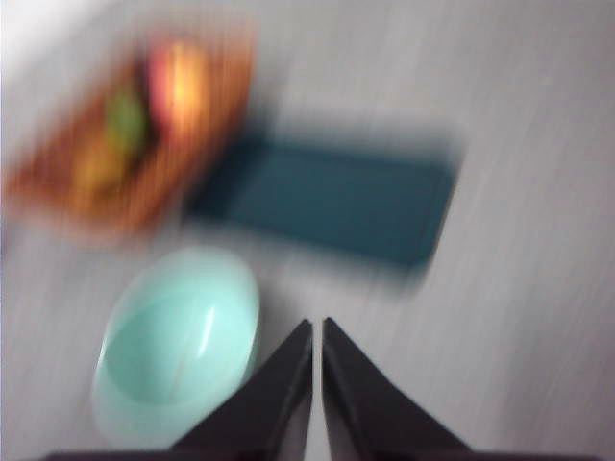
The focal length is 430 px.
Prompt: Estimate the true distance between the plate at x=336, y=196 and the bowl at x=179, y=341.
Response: Straight line: 20.5cm.

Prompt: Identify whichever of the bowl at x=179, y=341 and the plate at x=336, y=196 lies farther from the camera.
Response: My answer is the plate.

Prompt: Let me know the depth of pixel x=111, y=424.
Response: I'd estimate 34.7cm.

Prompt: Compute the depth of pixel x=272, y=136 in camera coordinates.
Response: Around 52.7cm.

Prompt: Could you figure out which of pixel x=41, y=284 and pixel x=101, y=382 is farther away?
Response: Pixel x=41, y=284 is further.

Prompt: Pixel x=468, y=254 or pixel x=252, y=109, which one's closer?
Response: Should be pixel x=468, y=254.

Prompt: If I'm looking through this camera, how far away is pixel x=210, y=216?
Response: 46.3cm from the camera.

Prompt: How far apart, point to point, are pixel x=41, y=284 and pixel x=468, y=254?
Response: 42.4cm or so.

